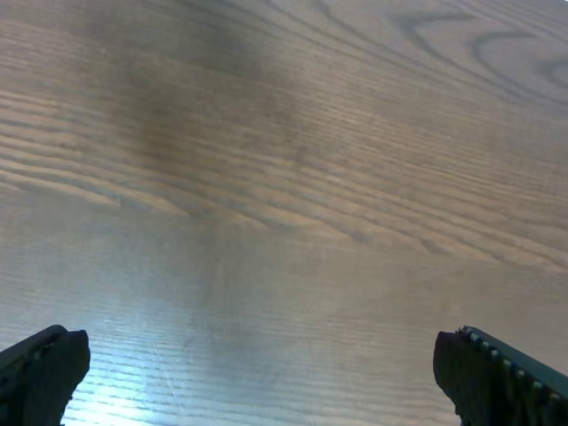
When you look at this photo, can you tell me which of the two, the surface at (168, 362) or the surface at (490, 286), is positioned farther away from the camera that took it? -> The surface at (490, 286).
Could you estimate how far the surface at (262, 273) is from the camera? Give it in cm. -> 35.6 cm.
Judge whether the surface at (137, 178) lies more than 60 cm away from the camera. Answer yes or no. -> No.
